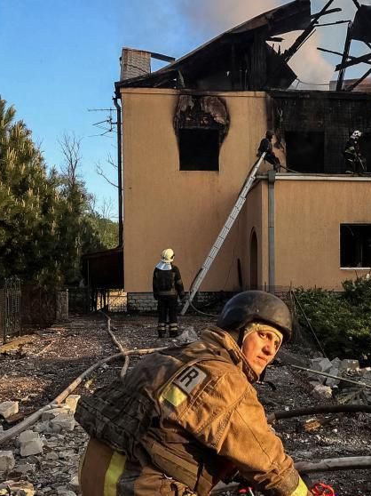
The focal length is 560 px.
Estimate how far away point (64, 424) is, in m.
5.445
